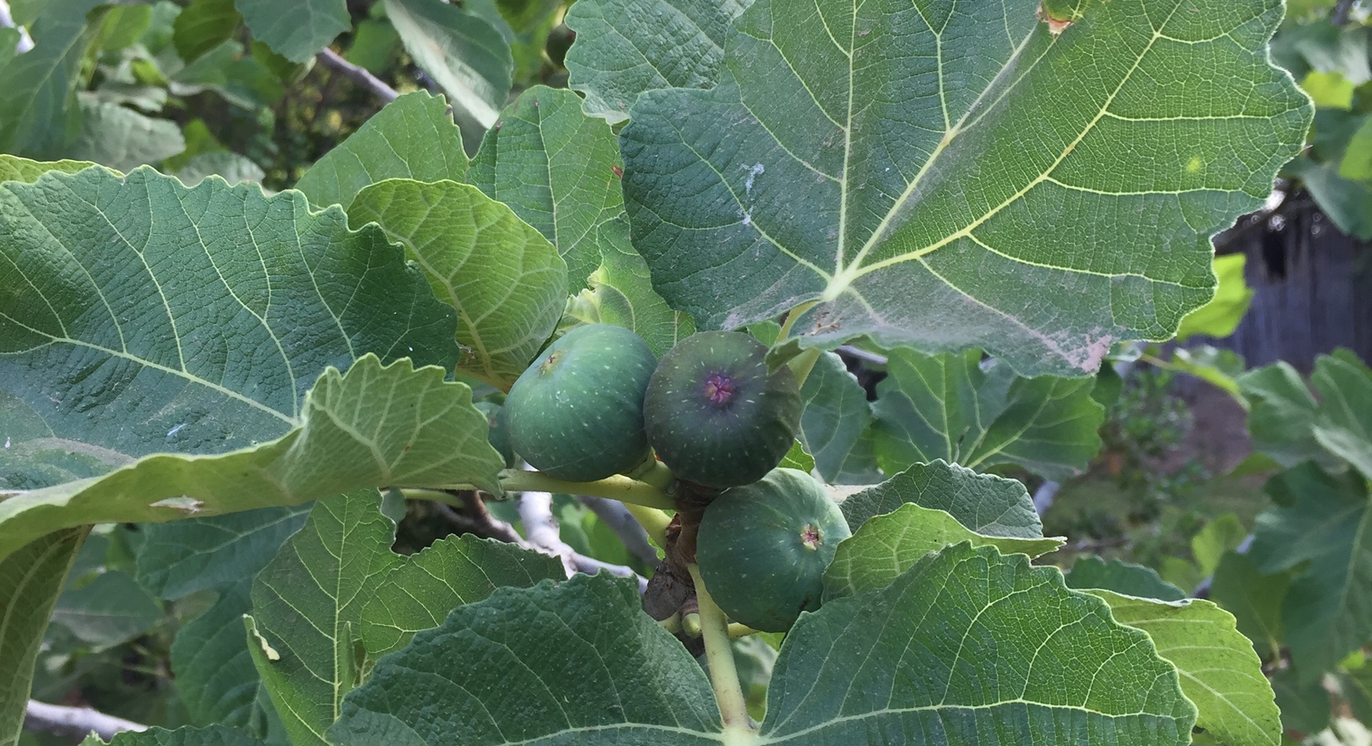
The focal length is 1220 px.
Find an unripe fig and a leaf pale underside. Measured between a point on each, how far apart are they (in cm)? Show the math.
Unripe fig: at (769, 549), depth ≈ 33.6 cm
Leaf pale underside: at (475, 269), depth ≈ 35.6 cm
Difference in the image plane ≈ 11.5 cm
Depth difference = 35.6 − 33.6 = 2.0 cm
Distance = √(difference in the image plane² + depth difference²) = √(11.5² + 2.0²) = 11.7 cm
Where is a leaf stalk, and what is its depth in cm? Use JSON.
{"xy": [721, 658], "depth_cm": 34.3}
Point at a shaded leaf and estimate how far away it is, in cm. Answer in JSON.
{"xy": [910, 547], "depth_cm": 33.8}
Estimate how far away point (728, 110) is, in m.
0.347
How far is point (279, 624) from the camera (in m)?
0.396
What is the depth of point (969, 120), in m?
0.337
